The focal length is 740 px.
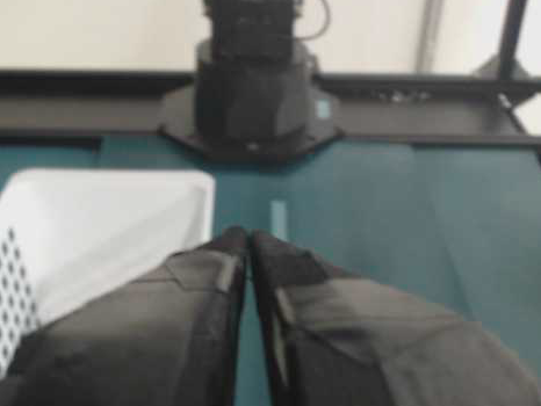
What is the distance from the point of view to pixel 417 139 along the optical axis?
0.80 metres

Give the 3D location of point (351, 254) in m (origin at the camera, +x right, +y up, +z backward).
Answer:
(0.070, -0.045, -0.639)

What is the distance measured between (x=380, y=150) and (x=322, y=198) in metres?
0.12

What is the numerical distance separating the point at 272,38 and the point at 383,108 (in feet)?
0.66

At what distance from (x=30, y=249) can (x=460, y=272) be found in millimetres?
347

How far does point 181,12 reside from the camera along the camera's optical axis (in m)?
1.34

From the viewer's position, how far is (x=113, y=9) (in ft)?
4.41

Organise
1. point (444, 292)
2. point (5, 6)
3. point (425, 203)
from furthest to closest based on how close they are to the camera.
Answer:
point (5, 6)
point (425, 203)
point (444, 292)

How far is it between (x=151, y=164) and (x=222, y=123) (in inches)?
3.29

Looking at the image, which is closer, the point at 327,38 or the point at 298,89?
the point at 298,89

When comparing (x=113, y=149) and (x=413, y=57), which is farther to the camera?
(x=413, y=57)

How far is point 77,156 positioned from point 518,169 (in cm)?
45.4

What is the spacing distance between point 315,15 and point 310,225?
74.7 centimetres

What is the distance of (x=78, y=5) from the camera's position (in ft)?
4.39

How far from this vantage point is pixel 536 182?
0.75 m

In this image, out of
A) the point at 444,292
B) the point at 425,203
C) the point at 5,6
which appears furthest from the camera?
the point at 5,6

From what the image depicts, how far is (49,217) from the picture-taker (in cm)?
50.8

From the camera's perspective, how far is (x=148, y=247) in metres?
0.53

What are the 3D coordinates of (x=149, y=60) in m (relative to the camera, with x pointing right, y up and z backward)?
(-0.229, 0.269, -1.393)

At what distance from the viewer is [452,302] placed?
587mm

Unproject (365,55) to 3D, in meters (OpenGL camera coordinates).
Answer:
(0.179, 0.279, -1.397)

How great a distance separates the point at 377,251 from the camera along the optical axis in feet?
2.11

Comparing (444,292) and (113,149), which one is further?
(113,149)
